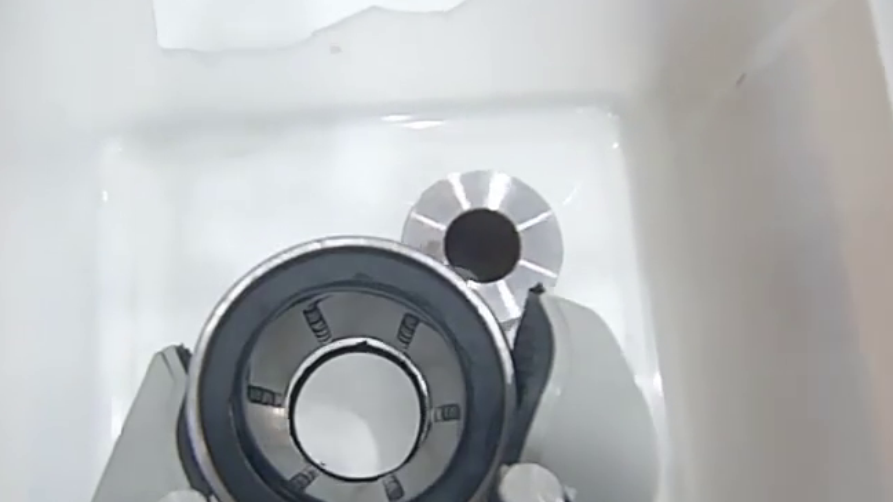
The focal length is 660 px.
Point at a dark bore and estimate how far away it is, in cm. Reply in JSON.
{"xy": [483, 240], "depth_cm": 15.5}
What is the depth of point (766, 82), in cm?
14.5
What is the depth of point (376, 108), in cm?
21.1
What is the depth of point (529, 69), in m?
0.20
